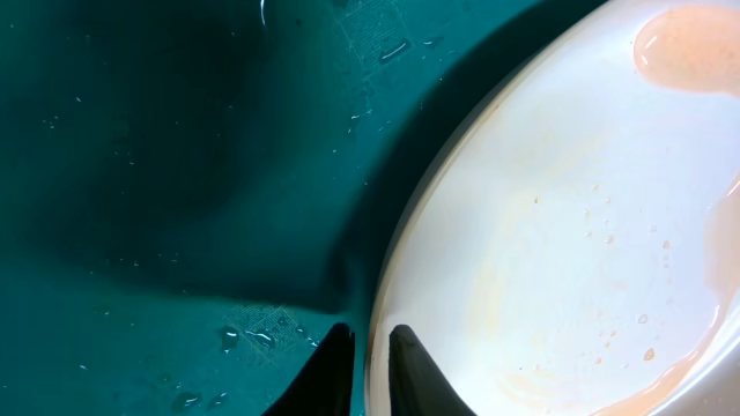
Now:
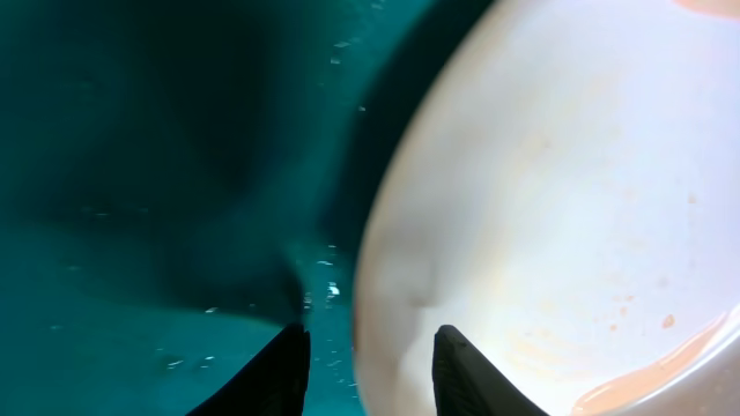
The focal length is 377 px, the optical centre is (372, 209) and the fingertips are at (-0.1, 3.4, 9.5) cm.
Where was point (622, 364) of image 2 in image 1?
[609, 395]
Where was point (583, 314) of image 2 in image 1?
[572, 349]
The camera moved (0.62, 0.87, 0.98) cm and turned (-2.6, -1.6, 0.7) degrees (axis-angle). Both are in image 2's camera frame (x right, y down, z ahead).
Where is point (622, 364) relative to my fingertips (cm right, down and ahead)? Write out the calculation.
Match in image 1: (609, 395)
Lens distortion: small, but the point shifts too little to triangulate reliably
Estimated depth ≈ 14.4 cm
Right of the camera ≈ 9.7 cm
Down from the camera ≈ 6.0 cm
Offset = (right, down, depth) − fingertips = (9.7, 6.0, 14.4) − (-0.1, 3.4, 9.5) = (9.8, 2.6, 4.9) cm
Between the fingers? no
